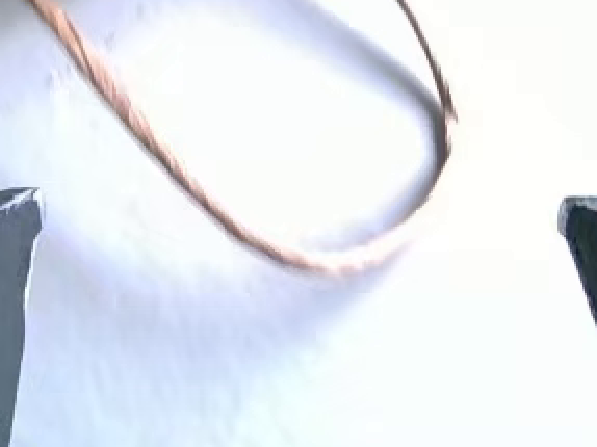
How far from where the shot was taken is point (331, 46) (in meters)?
0.19

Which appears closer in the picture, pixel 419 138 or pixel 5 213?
pixel 5 213

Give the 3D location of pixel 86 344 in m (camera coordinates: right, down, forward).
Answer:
(-0.038, 0.021, 0.148)

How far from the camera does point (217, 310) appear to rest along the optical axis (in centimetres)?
15.6

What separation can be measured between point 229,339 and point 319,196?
0.117 ft

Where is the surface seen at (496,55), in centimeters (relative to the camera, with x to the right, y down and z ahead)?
(4.7, -4.0, 19.6)

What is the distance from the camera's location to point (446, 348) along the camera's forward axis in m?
0.16

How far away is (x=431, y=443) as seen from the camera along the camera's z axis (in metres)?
0.16

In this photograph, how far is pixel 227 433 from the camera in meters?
0.15

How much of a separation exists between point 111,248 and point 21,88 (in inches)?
1.52

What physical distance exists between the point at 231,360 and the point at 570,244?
67 millimetres

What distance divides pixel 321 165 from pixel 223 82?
0.092 feet

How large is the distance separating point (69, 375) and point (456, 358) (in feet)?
0.24

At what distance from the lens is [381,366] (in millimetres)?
159

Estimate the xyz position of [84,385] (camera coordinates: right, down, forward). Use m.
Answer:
(-0.037, 0.028, 0.145)

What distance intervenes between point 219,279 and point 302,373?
0.91 inches

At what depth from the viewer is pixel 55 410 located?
0.465ft

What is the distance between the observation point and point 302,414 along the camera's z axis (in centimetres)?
15.2

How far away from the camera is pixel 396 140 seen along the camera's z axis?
18.0cm

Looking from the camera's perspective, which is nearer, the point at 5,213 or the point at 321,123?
the point at 5,213
